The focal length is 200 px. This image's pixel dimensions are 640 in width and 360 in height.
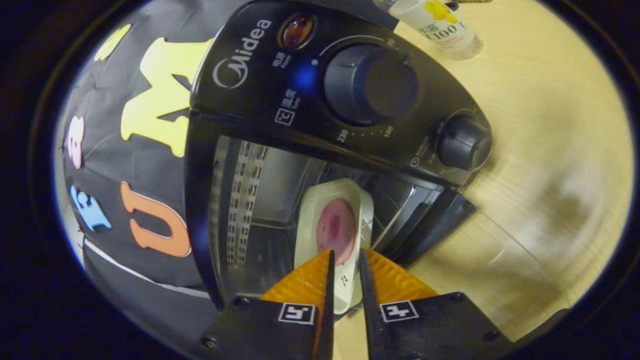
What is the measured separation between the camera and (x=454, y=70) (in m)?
0.158

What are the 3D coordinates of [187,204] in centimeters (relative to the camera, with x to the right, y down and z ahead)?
(-7.1, 1.5, 8.5)

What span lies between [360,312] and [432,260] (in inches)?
6.19

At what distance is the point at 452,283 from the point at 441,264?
26 millimetres

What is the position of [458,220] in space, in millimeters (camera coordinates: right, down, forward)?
(109, 38, 124)

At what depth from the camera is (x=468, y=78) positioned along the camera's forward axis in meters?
0.141

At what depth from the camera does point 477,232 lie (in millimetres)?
120

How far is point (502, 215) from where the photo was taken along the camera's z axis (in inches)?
4.01

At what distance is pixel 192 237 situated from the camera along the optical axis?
0.097m

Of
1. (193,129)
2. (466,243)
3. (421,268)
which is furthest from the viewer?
(421,268)

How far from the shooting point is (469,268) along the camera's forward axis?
0.115 meters

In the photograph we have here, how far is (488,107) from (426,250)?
17.0 centimetres

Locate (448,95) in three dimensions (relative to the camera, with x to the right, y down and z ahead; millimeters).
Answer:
(74, -57, 85)

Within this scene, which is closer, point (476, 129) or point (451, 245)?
point (476, 129)

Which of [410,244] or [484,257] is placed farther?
[410,244]

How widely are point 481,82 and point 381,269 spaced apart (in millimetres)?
223

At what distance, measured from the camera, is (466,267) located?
118 mm

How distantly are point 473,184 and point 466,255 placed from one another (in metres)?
0.073

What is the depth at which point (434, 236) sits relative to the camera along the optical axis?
0.458 feet

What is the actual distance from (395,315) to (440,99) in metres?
0.122

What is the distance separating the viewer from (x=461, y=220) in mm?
124

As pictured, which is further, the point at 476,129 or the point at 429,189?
the point at 429,189

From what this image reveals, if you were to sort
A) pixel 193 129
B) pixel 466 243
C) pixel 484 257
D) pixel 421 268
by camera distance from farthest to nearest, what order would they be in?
pixel 421 268
pixel 466 243
pixel 484 257
pixel 193 129
